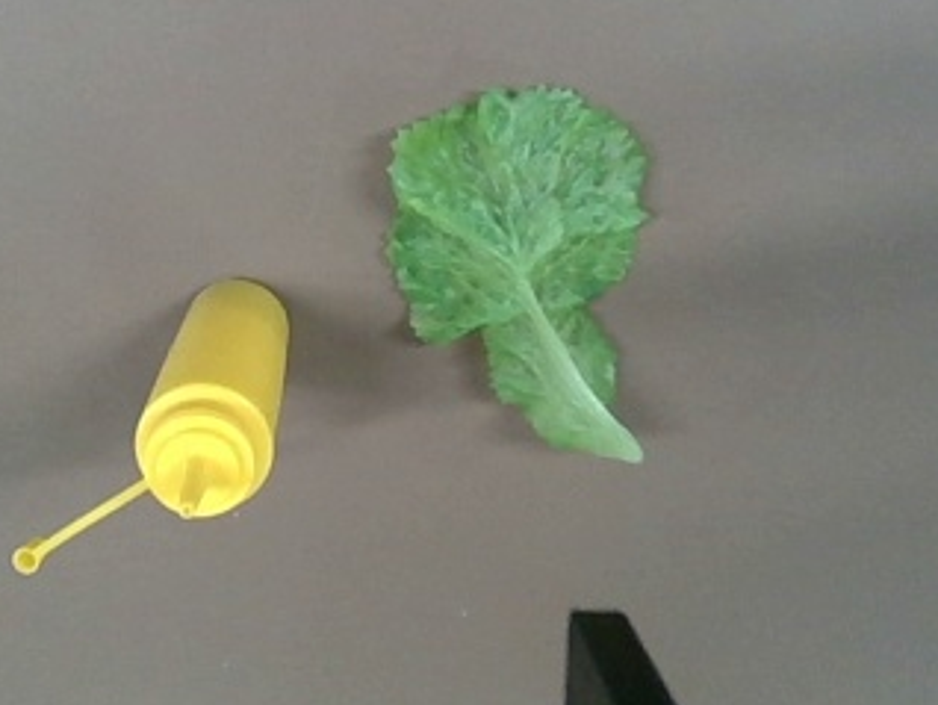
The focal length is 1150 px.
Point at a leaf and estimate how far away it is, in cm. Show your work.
Location: (517, 184)
Endpoints: (512, 402), (519, 90)
Size in pixels = sqrt((519 - 512)^2 + (402 - 90)^2) = 312 px
Real size ≈ 13.8 cm
Distance from the camera = focal length * real size / size in pixels = 1150 * 13.8 / 312 = 50.9 cm
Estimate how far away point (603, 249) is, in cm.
50.0
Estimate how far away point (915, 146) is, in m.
0.494
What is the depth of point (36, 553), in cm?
40.8
